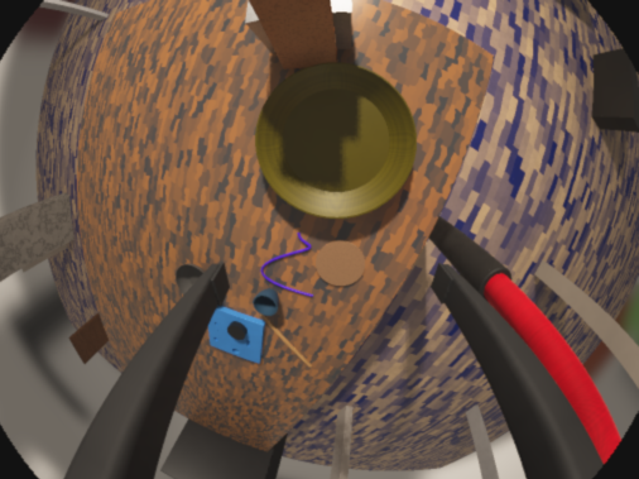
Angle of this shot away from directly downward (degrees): 21°
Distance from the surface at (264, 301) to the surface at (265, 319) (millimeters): 55 millimeters
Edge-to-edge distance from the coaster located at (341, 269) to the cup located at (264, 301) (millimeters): 95 millimeters
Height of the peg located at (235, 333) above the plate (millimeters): 16 millimeters
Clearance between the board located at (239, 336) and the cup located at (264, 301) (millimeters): 56 millimeters
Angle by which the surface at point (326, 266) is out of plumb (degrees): 90°
